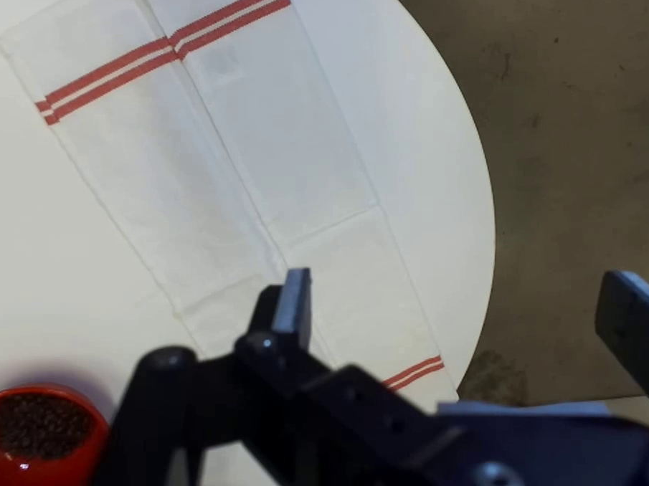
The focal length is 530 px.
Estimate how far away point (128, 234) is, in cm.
57.5
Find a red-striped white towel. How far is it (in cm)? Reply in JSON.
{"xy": [172, 78], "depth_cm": 53.6}
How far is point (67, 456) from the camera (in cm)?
63.1
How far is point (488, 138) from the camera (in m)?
1.431
